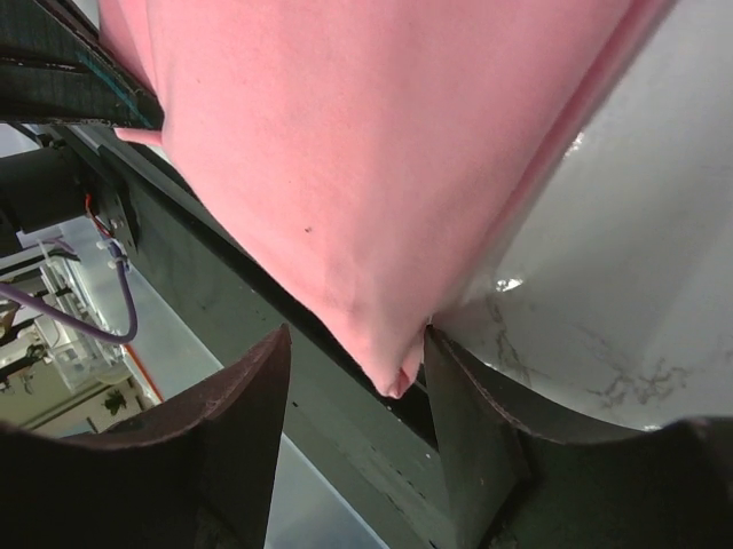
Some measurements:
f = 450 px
Q: How far does the spot at (x=692, y=277) lie from the point of view of this shot (millimeters)? Leave out the unit.
A: 85
Q: How far does the spot at (x=356, y=138) lie from the point of view of this shot (millimeters)? Leave out the unit.
A: 120
Q: How far does the spot at (x=710, y=343) lie from the point of view of this shot (millimeters)? Leave out the unit.
A: 88
Q: How far does the spot at (x=450, y=233) lie from the point of view of this shot (millimeters)? Leave out the unit.
A: 115
Q: How far does the spot at (x=219, y=508) lie from the point of view of this shot (millimeters)? Leave out the unit.
A: 76
